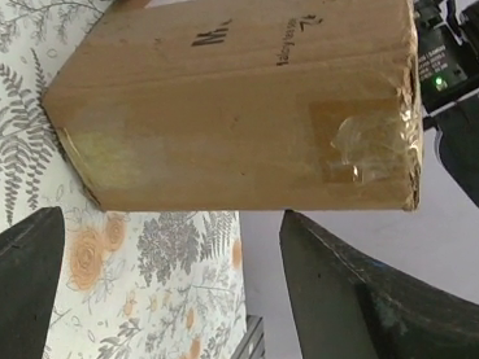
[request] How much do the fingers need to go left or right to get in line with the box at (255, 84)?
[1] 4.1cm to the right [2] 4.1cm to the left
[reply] [1] 4.1cm to the right
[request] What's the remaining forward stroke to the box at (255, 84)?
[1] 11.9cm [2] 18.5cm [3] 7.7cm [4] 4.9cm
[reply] [1] 11.9cm
